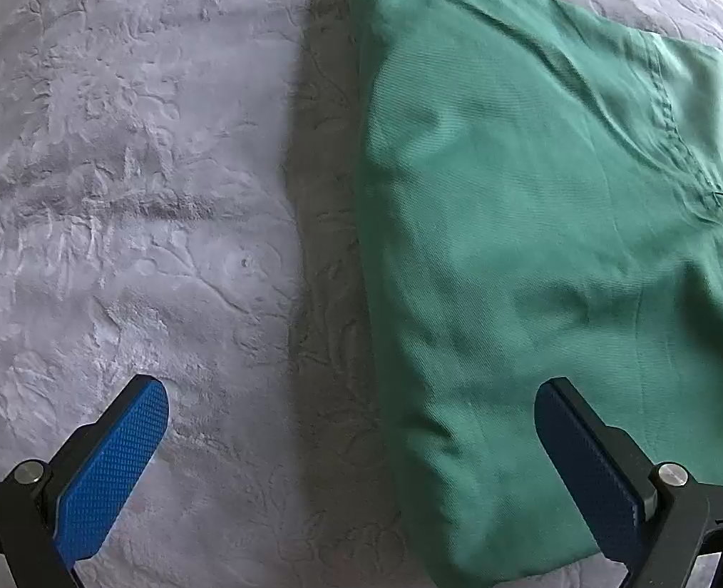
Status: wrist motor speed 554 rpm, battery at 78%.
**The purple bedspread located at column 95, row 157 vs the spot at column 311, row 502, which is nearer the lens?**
the spot at column 311, row 502

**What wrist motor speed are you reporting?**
554 rpm

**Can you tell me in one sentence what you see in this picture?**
A green fabric garment with visible stitching lies on a greyish-purple bedspread with an embossed pattern, and my two blue-padded gripper fingers are in front.

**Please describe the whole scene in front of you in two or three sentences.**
I'm looking down at a greyish-purple bedspread with a raised, leafy pattern. A piece of green clothing covers much of the right side, with a line of stitching near the upper right and a shadow along its left edge. My open gripper's dark fingers with blue pads reach in from the lower left and lower right.

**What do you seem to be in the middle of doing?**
Probably handling or folding a garment

